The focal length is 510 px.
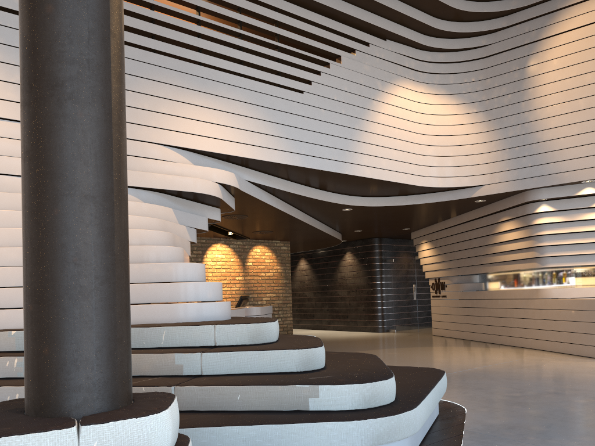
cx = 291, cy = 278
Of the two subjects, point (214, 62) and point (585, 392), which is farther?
point (214, 62)

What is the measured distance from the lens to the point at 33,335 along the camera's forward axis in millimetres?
1792

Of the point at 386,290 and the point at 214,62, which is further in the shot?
the point at 386,290

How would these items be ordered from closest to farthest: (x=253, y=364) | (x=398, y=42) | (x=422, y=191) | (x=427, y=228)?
1. (x=253, y=364)
2. (x=398, y=42)
3. (x=422, y=191)
4. (x=427, y=228)

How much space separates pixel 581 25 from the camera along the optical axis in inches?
305

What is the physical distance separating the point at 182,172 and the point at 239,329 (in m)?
2.78

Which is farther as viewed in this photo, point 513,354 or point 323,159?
point 513,354

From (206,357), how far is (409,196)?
6678 mm

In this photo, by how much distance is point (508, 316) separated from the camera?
9906 millimetres

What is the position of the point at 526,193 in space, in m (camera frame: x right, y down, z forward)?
(3.88, -1.41, 8.46)

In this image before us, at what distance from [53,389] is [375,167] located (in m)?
6.91

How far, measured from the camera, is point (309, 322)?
16820 millimetres

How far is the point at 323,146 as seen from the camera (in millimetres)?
7365

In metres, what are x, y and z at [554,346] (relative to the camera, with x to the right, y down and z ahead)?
(4.45, 1.15, 8.68)

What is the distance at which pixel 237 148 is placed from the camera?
6.44 meters

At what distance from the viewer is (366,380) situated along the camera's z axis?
3.26 meters

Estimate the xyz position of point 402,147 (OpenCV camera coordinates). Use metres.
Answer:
(1.83, -2.14, 8.39)

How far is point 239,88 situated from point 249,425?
4.83m

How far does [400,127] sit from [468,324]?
5027 mm

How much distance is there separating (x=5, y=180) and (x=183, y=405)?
305 cm

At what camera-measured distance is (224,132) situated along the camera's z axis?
633 cm

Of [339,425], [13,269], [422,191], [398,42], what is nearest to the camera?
[339,425]

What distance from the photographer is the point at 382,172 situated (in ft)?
26.4
